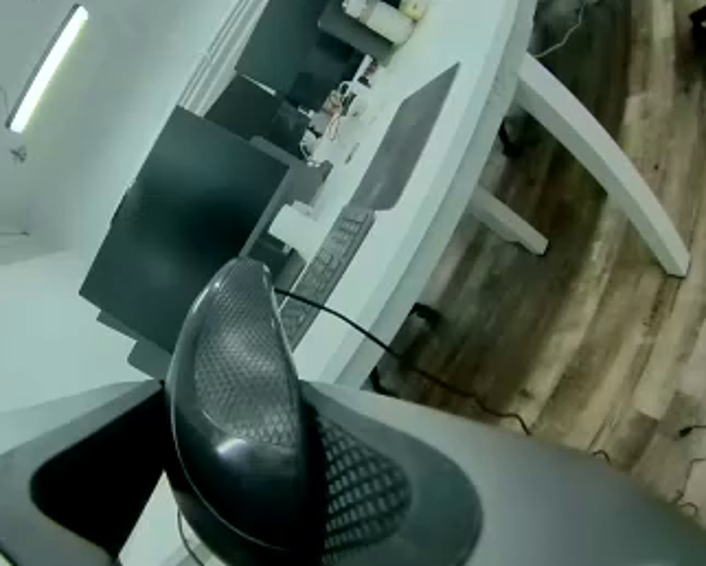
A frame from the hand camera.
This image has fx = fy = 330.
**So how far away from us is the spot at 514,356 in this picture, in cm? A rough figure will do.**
110 cm

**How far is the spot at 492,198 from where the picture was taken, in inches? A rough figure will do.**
39 in

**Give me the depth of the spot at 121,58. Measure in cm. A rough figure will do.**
256 cm

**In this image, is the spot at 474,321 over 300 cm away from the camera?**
nope

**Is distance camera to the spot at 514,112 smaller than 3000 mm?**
yep

